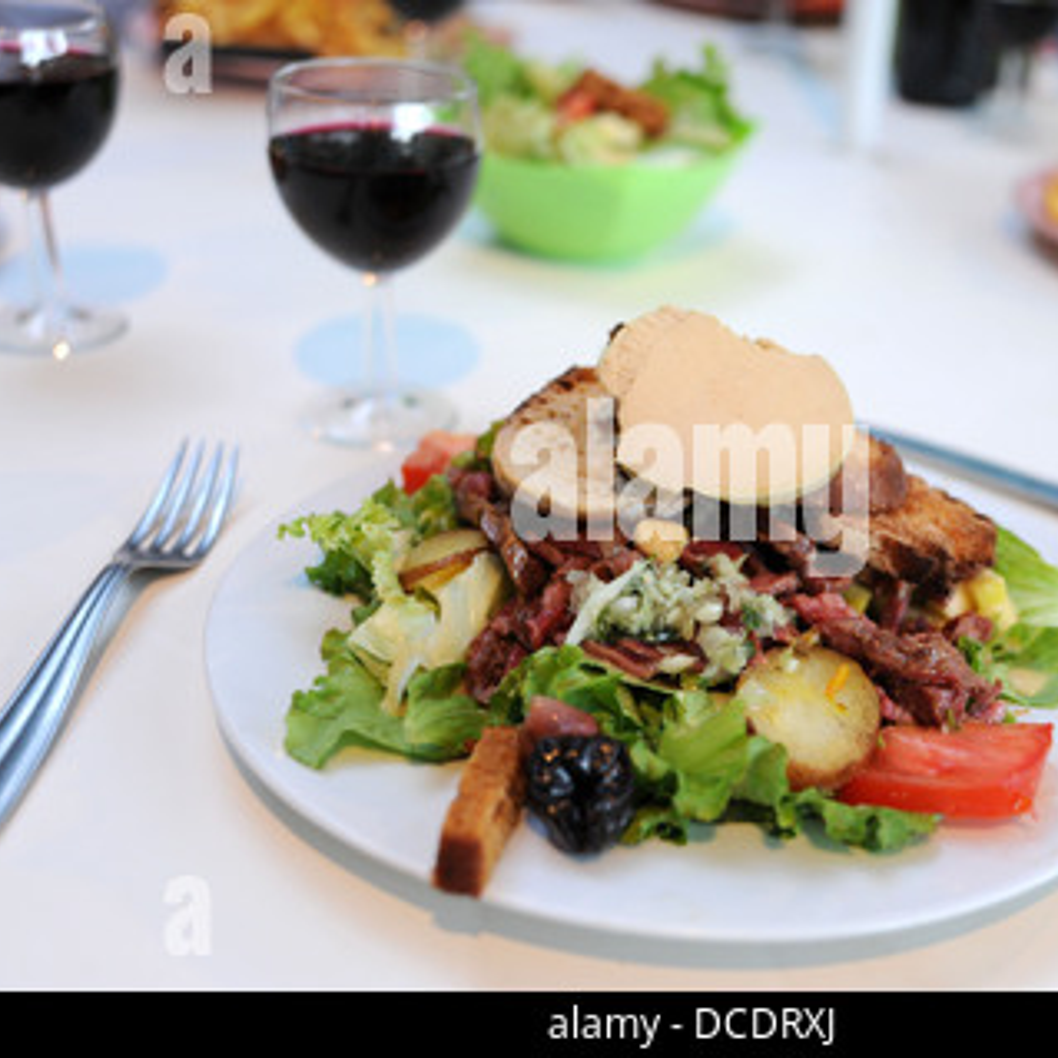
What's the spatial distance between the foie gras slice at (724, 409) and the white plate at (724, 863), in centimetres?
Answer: 13.7
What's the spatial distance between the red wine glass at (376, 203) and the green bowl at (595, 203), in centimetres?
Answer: 20.3
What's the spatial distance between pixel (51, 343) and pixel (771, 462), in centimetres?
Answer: 35.9
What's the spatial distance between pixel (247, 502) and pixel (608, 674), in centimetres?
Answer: 20.5
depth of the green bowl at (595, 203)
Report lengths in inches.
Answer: 36.5
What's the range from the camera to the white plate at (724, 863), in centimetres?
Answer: 53.4
